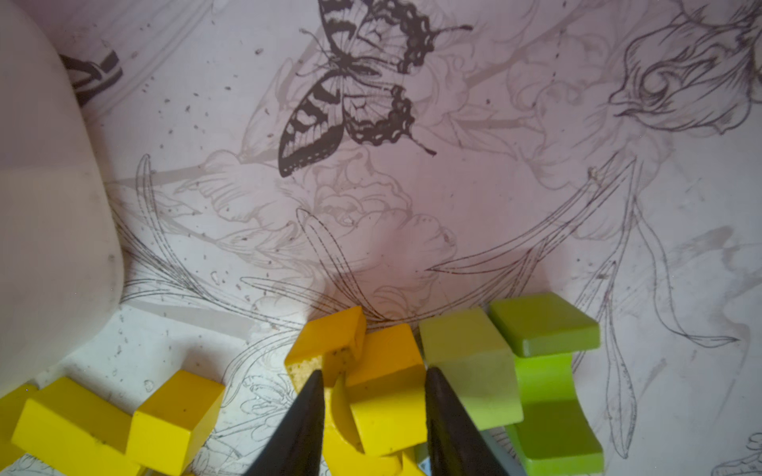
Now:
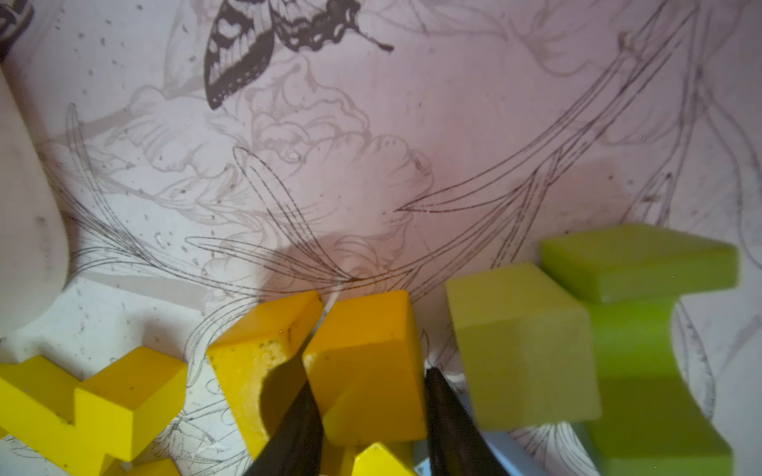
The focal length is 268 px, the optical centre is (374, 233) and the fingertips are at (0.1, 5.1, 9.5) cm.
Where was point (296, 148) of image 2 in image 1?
[351, 215]
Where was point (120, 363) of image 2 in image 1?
[169, 386]
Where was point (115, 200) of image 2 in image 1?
[176, 240]
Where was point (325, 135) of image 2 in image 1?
[376, 208]
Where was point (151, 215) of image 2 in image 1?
[210, 255]
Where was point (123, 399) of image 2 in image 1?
[178, 419]
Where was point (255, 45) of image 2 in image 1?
[327, 134]
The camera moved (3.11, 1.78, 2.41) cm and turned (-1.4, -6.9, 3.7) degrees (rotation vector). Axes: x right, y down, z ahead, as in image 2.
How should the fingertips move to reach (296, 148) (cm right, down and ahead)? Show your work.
Match in image 1: (351, 215)
Lens distortion: small
Without the rotation = (351, 215) rotated by (1.4, 6.9, -3.7) degrees = (382, 209)
Parallax in x = 382 - 296 = 86 px
Pixels from centre = 382 - 374 = 8 px
Depth = (focal length * move right - pixels from centre * move ahead) / parallax = (268 * 3.11 - 8 * 2.41) / 86 = (833.48 - 19.28) / 86 = 814.2 / 86 = 9.5 cm
Right of the camera ~ -2.7 cm
Down from the camera ~ -2.8 cm
From the fingertips = (right, down, depth) - fingertips = (-2.7, -2.8, 9.5) - (0.1, 5.1, 9.5) = (-2.8, -7.9, 0.0) cm
If I closed now, would that point be between the fingertips? no
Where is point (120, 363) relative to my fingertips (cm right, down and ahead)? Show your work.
Match in image 1: (169, 386)
Lens distortion: small
Without the rotation = (169, 386) rotated by (1.4, 6.9, -3.7) degrees = (227, 377)
Parallax in x = 227 - 120 = 107 px
Pixels from centre = 227 - 374 = -147 px
Depth = (focal length * move right - pixels from centre * move ahead) / parallax = (268 * 3.11 - (-147) * 2.41) / 107 = (833.48 - (-354.27)) / 107 = 1187.75 / 107 = 11.1 cm
Right of the camera ~ -10.5 cm
Down from the camera ~ 5.1 cm
From the fingertips = (right, down, depth) - fingertips = (-10.5, 5.1, 11.1) - (0.1, 5.1, 9.5) = (-10.6, 0.0, 1.6) cm
If I closed now, would that point be between the fingertips? no
